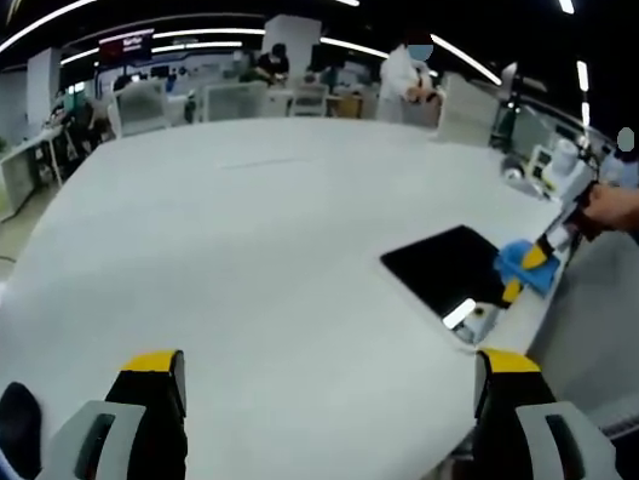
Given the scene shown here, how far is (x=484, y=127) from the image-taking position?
1.304m

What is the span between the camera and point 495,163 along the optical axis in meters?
1.072

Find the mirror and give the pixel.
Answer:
[445, 268]

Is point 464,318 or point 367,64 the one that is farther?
point 367,64

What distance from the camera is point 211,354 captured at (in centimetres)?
19.3

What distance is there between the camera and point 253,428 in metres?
0.147

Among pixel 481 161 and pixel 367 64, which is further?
pixel 367 64

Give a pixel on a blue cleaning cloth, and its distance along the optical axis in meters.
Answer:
[514, 263], 0.319 meters

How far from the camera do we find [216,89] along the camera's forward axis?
1499mm

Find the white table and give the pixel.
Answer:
(263, 247)

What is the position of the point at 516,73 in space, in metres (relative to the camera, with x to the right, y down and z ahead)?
(1.527, -1.299, 1.231)

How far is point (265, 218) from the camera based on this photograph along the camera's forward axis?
37.6 cm

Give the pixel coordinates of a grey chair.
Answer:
[612,331]

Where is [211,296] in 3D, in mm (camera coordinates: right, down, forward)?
(-113, 58, 246)

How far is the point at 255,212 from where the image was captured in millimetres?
388

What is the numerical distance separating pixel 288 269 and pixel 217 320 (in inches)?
4.04

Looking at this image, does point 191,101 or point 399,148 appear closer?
point 399,148

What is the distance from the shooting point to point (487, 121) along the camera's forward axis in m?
1.285

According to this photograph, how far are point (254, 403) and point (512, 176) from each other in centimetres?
105.6

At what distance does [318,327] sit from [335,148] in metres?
0.620

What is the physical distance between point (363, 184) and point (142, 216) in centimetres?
43.0
